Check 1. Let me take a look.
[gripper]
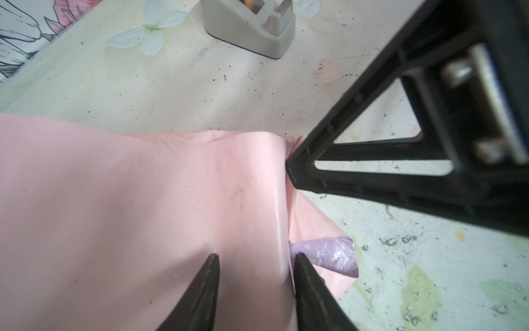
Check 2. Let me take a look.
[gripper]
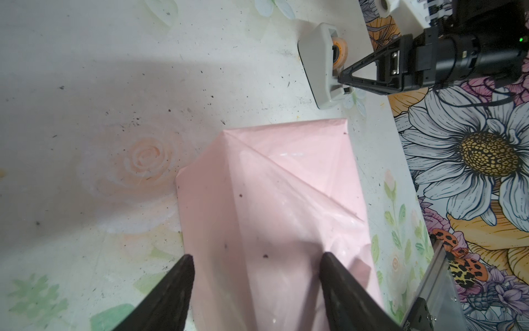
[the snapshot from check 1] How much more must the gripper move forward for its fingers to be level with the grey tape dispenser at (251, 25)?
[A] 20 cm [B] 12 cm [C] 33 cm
A
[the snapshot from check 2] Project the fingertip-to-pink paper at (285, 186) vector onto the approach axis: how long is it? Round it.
1 cm
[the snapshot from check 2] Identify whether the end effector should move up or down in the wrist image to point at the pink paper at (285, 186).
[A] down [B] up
B
